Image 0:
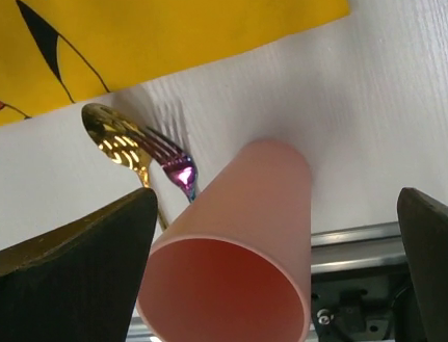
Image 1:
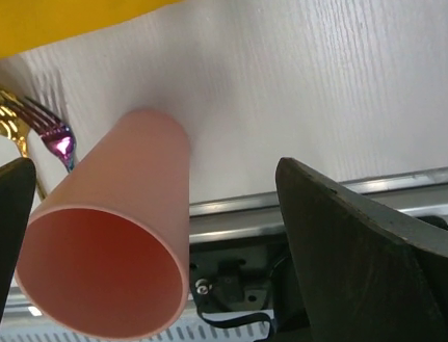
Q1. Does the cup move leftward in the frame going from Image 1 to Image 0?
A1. no

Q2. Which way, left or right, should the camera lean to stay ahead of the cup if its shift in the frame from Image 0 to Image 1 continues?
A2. left

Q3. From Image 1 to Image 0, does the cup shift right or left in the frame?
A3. right

